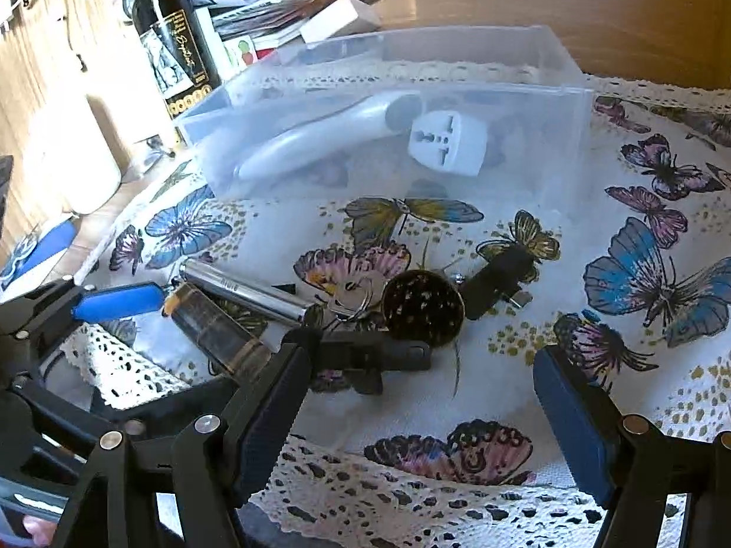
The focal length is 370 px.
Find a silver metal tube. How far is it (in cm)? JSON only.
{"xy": [247, 291], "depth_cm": 16.2}
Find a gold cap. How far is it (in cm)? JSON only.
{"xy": [171, 301], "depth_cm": 16.4}
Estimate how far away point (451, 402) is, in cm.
12.7
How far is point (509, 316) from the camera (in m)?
0.151
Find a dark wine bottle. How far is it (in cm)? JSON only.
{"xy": [173, 35], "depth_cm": 26.0}
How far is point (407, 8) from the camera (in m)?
0.365
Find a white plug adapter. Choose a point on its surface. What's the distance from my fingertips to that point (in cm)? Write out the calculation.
Where the fingertips would meet: pixel (423, 360), depth ≈ 12.9 cm
White plug adapter: pixel (445, 142), depth ≈ 18.1 cm
Ahead = object depth - fingertip depth = 18.1 - 12.9 = 5.2 cm
Right of the fingertips ≈ 1.2 cm
Down from the fingertips ≈ -9.7 cm
Total distance = √(ahead² + right² + down²) = √(5.2² + 1.2² + (-9.7)²) = 11.1 cm
